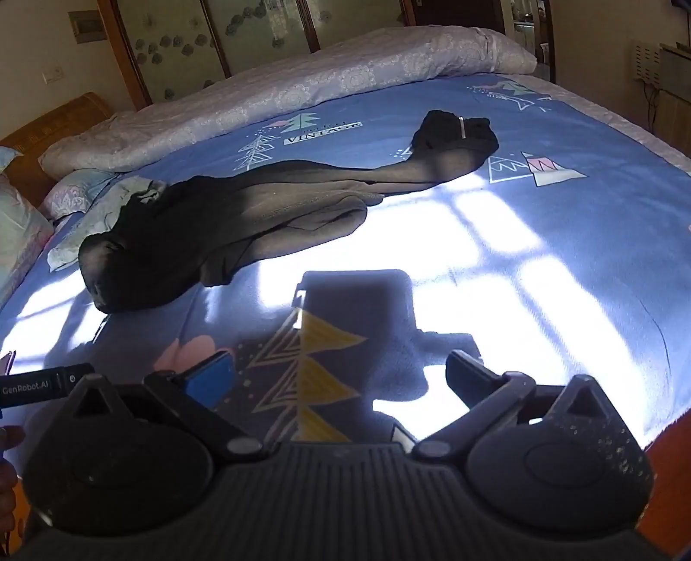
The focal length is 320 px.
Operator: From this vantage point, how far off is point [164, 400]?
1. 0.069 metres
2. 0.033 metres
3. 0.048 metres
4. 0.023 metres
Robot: 1. 0.069 metres
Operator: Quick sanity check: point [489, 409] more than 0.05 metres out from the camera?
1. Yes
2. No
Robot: 1. Yes
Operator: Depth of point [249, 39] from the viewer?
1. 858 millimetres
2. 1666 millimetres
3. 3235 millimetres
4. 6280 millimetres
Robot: 2. 1666 millimetres
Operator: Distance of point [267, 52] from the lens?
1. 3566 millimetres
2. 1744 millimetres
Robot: 2. 1744 millimetres
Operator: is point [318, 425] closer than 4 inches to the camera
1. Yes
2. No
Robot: 2. No
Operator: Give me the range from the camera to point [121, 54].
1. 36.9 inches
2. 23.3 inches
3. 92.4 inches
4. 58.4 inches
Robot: 4. 58.4 inches
